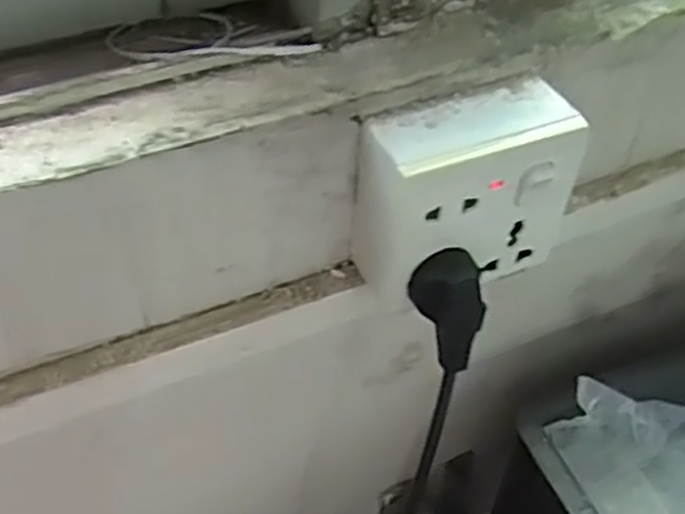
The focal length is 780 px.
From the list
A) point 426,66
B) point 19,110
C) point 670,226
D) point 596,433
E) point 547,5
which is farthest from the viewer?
point 670,226

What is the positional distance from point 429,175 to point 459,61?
58 mm

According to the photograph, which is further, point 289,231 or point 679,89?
point 679,89

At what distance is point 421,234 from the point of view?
1.056 ft

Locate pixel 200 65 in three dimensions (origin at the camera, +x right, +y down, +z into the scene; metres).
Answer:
(-0.058, -0.078, 0.315)

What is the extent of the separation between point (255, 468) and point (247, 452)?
2.2 centimetres

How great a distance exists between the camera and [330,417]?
0.48 meters

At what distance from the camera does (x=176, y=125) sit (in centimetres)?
29.2

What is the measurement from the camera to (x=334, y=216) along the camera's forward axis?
355 millimetres

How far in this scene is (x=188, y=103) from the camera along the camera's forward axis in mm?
302

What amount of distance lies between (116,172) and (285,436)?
0.812ft

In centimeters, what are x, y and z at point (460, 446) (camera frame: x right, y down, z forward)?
(9.0, 14.5, 59.9)

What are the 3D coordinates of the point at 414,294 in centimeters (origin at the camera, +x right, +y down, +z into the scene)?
(3.1, 1.6, 34.2)

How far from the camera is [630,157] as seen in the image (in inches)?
16.88

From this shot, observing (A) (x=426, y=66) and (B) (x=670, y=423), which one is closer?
(A) (x=426, y=66)

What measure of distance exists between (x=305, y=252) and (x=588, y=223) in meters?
0.14

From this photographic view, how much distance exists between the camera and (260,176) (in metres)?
0.32

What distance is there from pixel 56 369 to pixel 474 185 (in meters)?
0.19

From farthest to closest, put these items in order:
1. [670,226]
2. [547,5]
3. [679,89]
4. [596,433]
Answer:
[670,226] → [596,433] → [679,89] → [547,5]

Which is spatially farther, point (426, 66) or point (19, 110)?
point (426, 66)

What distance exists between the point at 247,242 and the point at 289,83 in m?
0.07

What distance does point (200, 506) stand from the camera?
0.48 meters

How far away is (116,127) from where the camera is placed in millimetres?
290
